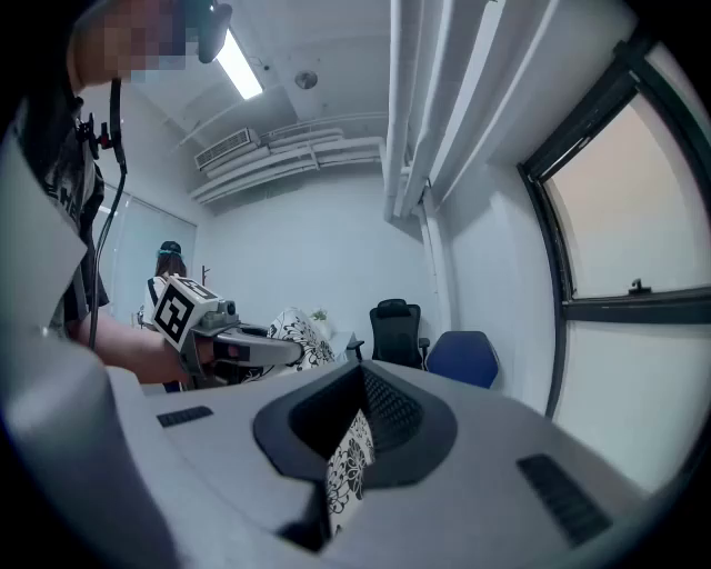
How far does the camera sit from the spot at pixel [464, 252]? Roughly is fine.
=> 1.2 m
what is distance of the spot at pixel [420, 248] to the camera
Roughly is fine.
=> 1.9 m
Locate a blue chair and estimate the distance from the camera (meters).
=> [466, 359], 0.9 m
